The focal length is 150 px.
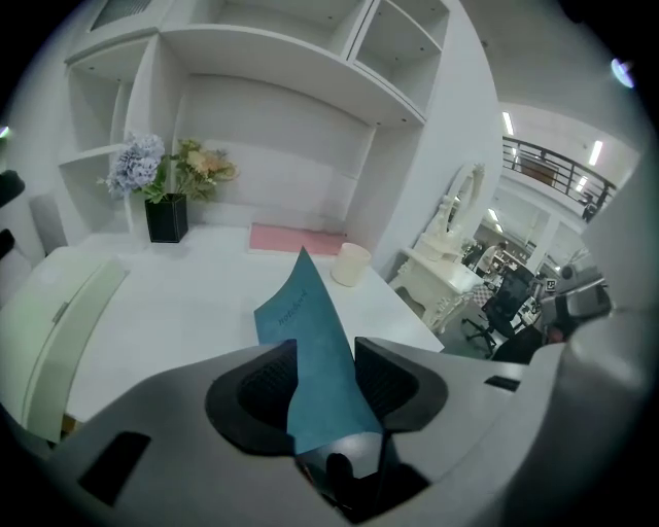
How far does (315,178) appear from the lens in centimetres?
55.5

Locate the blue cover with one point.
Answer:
(309, 329)

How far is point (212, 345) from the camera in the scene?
0.178 metres

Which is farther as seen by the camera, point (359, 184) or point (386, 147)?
point (359, 184)

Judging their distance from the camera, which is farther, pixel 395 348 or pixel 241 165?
pixel 241 165

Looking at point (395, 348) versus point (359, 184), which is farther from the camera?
point (359, 184)

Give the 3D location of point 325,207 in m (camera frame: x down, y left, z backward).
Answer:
(-0.240, 0.007, -0.636)

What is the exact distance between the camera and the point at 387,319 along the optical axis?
0.345m

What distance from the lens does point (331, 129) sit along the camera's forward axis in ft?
1.525

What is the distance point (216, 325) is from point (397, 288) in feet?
3.475

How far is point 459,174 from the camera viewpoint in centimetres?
79.3

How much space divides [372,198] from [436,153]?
22.36 inches

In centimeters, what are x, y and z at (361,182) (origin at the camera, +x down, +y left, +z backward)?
(-33.8, -14.2, -59.5)

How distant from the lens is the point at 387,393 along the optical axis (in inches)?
2.62

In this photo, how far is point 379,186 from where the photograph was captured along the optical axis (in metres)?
0.513

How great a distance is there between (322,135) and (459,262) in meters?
1.614

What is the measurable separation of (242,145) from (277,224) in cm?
30.9

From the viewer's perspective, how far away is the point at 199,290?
24.4 centimetres
